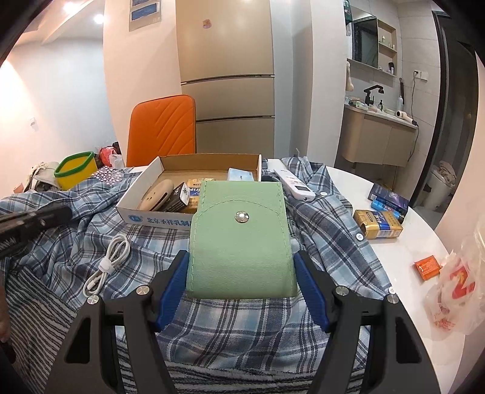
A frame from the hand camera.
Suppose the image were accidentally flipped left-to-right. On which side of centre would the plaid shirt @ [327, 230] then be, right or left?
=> Left.
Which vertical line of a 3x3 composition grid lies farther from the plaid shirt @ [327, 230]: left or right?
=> Left.
